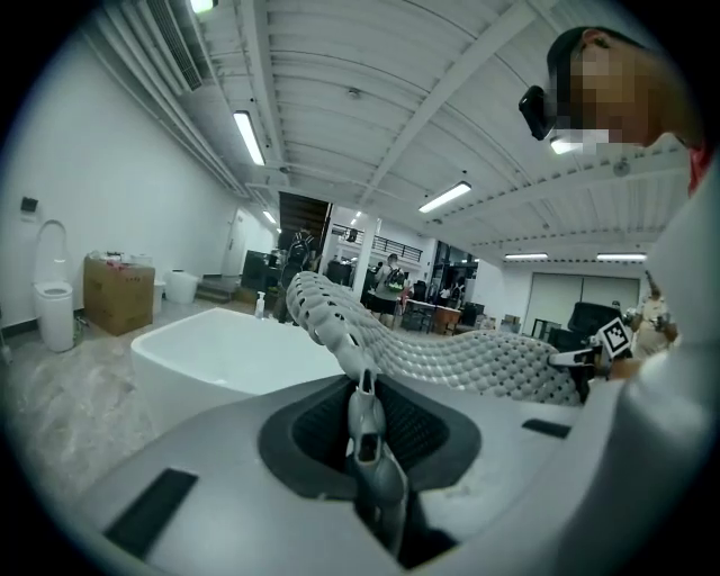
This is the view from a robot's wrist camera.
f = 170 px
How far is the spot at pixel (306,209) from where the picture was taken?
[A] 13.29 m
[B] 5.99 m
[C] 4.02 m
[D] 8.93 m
[C] 4.02 m
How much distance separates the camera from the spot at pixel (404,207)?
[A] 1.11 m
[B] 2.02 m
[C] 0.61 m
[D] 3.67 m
[D] 3.67 m
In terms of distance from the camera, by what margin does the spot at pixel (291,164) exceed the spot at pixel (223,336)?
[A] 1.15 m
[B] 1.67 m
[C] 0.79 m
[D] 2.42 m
[B] 1.67 m
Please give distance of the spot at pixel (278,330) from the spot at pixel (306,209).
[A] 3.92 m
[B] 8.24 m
[A] 3.92 m
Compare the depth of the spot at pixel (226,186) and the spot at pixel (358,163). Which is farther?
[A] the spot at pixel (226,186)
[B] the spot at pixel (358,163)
[A] the spot at pixel (226,186)
